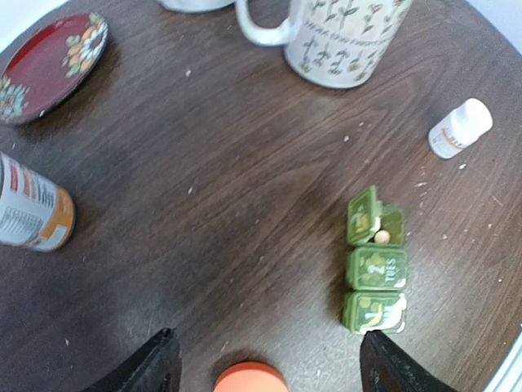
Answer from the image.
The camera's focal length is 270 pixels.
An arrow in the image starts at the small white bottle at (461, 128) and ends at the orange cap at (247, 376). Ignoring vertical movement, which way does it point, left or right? left
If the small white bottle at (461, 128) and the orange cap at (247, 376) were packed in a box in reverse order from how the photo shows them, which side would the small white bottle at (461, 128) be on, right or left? left
